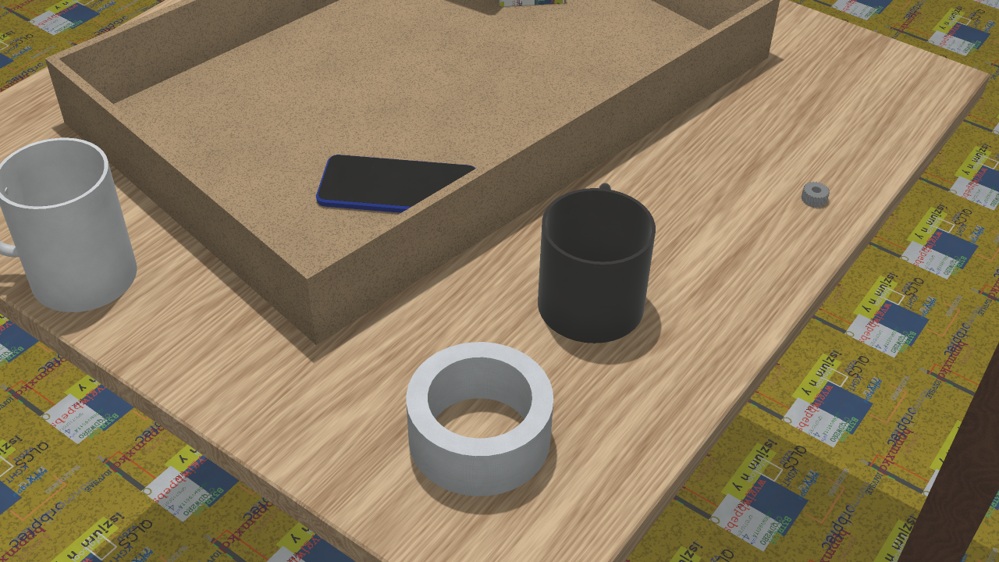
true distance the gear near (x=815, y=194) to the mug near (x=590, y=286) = 11.2 inches
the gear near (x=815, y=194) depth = 42.6 inches
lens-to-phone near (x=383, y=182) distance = 42.8 inches
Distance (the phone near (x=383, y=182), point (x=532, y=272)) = 6.7 inches
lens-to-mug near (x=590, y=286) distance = 36.2 inches
